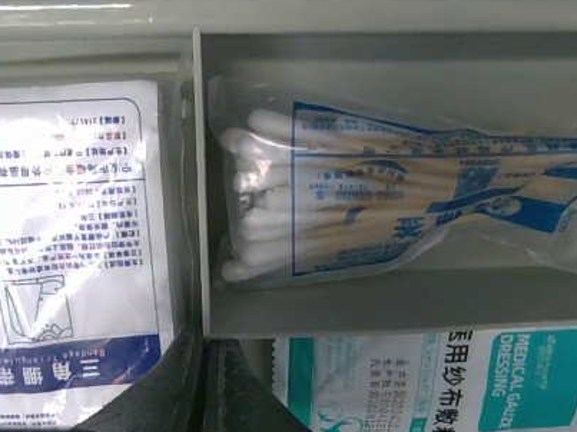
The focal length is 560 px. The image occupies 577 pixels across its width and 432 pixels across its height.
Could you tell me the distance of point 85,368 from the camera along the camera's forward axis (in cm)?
14.6

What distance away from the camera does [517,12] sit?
0.461 feet

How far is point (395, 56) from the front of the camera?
161mm

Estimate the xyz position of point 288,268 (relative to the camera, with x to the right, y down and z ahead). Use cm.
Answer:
(0.0, 1.4, 14.7)

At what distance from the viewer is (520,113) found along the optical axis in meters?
0.169

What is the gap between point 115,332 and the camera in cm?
14.5

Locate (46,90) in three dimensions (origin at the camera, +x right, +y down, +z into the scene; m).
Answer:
(-0.057, -0.030, 0.130)

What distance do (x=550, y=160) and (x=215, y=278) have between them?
9.2 centimetres

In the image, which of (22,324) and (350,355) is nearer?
(22,324)

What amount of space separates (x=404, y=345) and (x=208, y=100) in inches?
3.46

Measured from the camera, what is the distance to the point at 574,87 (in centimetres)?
16.9

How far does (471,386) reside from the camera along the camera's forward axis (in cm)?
16.9

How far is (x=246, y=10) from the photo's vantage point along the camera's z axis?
0.131m

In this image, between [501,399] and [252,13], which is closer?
[252,13]

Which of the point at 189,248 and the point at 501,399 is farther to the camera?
the point at 501,399

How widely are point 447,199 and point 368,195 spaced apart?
2.1cm

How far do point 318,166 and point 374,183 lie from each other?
0.015m

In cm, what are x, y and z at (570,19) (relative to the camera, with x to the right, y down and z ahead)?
(6.6, -4.6, 14.2)

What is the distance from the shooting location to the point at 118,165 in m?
0.134

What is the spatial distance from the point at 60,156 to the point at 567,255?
0.137m

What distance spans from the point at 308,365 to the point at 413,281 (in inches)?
1.51
